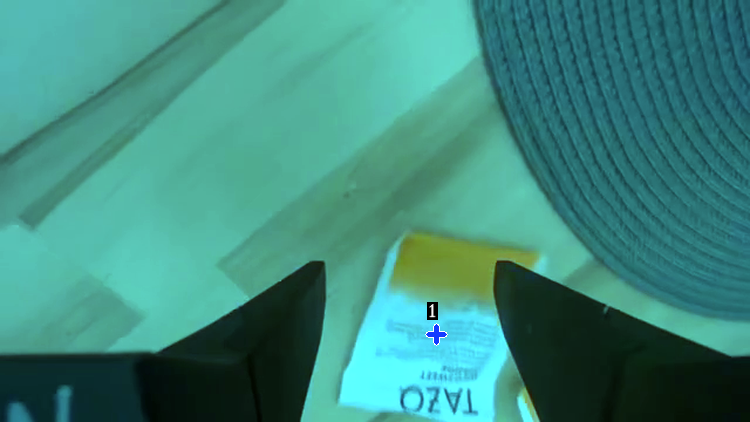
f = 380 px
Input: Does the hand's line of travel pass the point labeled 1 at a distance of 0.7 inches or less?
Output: no
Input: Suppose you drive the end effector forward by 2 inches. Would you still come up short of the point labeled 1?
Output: no
